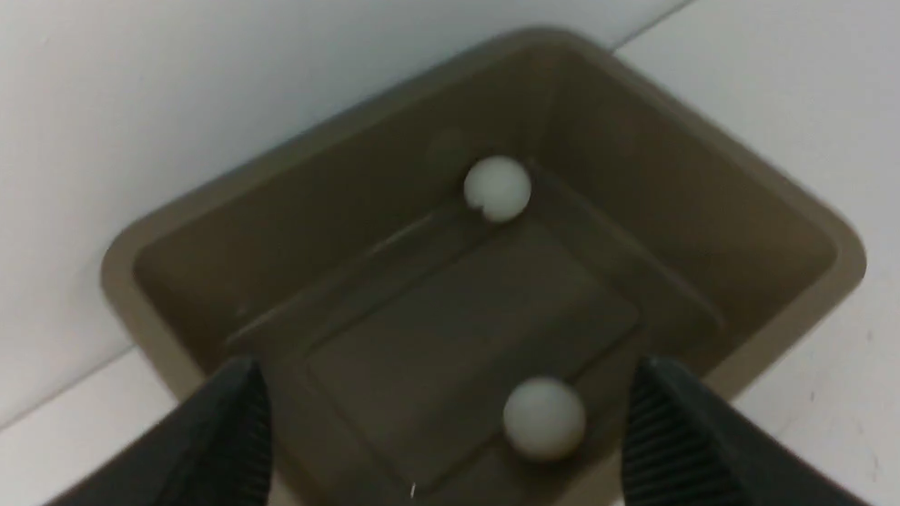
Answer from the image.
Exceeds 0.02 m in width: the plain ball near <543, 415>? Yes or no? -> yes
